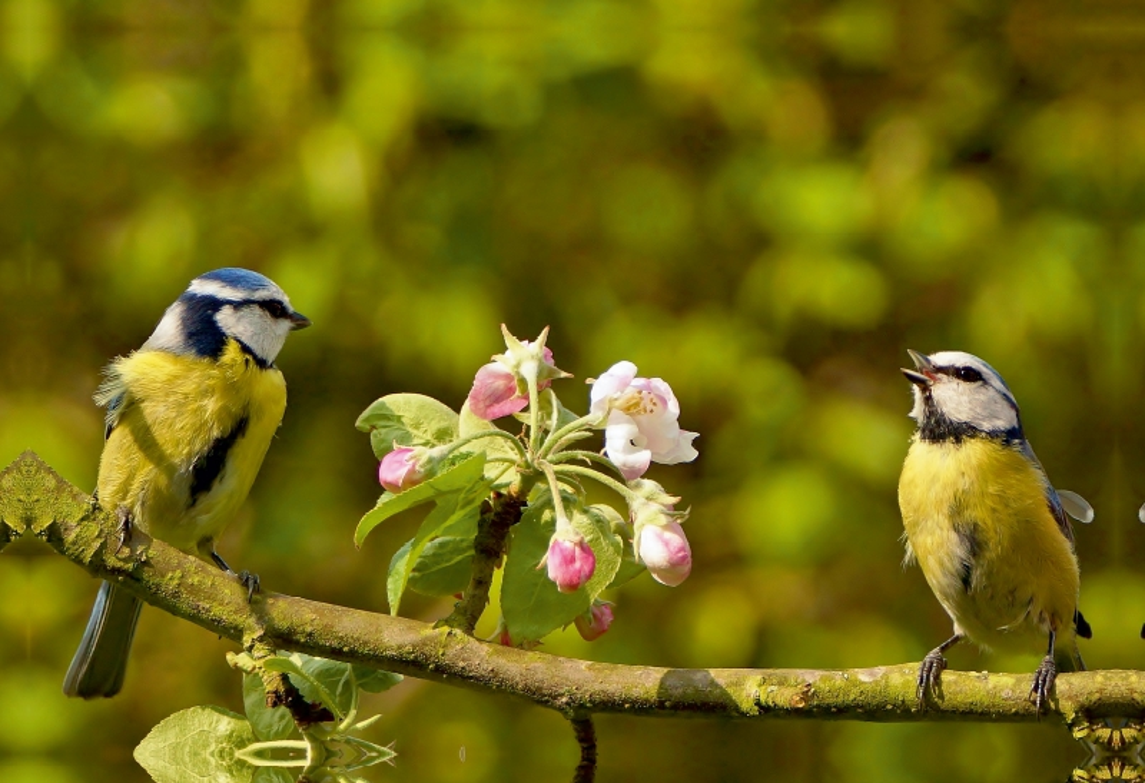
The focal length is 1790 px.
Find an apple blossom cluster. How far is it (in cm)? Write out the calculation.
Position in the image: (543, 484)
Edge pixels: (379, 470), (686, 510)
Span in pixels = √((686 − 379)² + (510 − 470)²) = 310 px
Actual span ≈ 6.0 cm
Depth = focal length × actual span / span in pixels = 1790 × 6.0 / 310 = 34.6 cm
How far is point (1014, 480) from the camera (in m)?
0.50
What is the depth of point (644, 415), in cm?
34.8
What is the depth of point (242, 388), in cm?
51.4
